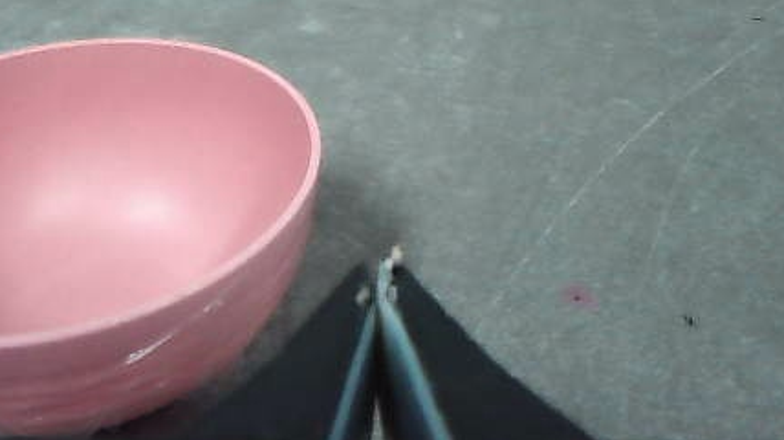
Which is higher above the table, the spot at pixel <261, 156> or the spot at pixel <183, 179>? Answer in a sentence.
The spot at pixel <261, 156> is higher.
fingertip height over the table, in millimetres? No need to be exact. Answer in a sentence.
The drop is 121 mm.
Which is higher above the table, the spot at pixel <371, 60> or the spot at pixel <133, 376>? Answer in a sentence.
It's the spot at pixel <133, 376>.
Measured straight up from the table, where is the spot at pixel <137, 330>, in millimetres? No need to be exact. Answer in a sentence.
Its height is 71 mm.
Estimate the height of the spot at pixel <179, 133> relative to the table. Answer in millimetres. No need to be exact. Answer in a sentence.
Its height is 42 mm.
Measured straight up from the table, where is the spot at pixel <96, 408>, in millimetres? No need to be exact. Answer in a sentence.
It's 48 mm up.
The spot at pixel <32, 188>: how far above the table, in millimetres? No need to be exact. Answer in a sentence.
Its height is 30 mm.
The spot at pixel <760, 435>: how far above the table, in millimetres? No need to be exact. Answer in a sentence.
Its height is 0 mm.
